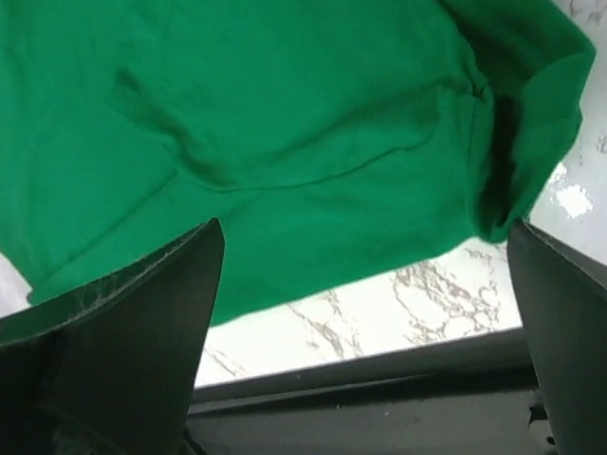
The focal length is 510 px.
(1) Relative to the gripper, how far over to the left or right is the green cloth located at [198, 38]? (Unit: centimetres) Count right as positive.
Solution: -8.4
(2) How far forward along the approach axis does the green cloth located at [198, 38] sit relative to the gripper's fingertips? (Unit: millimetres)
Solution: 133
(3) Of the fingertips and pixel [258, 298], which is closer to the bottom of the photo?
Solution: pixel [258, 298]
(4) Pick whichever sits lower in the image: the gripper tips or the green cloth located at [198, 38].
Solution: the gripper tips
